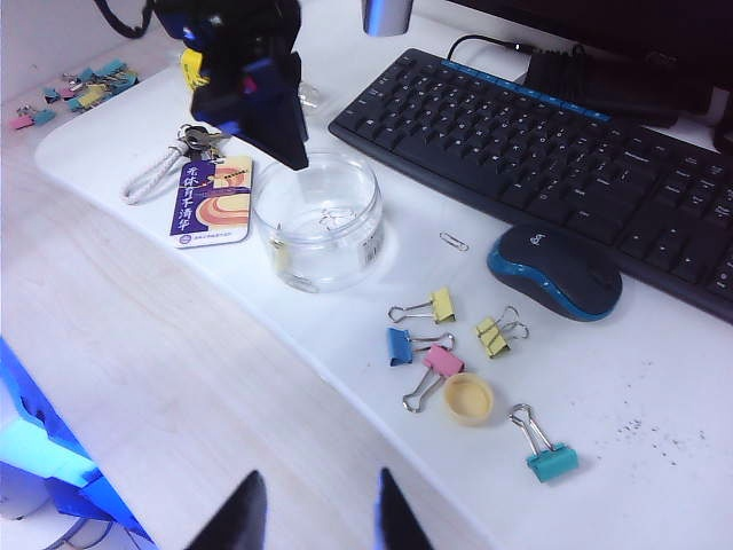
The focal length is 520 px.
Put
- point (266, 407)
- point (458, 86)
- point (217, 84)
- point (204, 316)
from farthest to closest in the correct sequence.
1. point (458, 86)
2. point (204, 316)
3. point (266, 407)
4. point (217, 84)

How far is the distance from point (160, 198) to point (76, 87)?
1.187 ft

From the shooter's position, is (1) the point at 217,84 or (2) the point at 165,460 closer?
(1) the point at 217,84

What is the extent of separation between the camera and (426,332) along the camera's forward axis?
0.384m

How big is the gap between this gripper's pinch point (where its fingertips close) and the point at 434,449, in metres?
0.251

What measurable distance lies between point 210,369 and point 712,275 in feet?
1.296

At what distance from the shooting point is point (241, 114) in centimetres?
28.2

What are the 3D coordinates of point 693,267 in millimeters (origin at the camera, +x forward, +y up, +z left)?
(376, 4, -230)

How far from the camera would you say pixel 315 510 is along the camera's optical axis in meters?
0.368

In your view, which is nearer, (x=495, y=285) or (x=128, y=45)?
(x=495, y=285)

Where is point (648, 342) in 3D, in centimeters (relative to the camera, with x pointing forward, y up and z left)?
(36.4, -4.8, -19.2)

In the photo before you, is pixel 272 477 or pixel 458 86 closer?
pixel 272 477

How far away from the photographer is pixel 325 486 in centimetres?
37.7

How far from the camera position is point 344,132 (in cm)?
51.7

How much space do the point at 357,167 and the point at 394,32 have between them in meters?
0.194

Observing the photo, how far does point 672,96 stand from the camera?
1.585 ft

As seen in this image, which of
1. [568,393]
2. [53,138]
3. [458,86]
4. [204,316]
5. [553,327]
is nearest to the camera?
[568,393]

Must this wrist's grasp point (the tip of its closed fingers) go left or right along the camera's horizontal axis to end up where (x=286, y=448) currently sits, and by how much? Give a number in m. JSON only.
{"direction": "left", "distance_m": 0.057}

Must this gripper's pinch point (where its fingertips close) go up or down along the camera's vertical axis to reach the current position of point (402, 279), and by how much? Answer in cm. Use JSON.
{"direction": "up", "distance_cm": 3.3}

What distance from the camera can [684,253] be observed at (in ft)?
1.255

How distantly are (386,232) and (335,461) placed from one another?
190 mm

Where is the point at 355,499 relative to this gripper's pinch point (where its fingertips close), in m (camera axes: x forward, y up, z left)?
(0.275, -0.123, 0.004)

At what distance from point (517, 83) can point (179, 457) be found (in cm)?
44.9

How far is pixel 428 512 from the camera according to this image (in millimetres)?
362

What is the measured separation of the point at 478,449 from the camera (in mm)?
328

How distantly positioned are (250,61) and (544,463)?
27.6 cm

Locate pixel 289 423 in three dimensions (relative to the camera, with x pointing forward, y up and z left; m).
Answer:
(0.410, -0.118, 0.066)
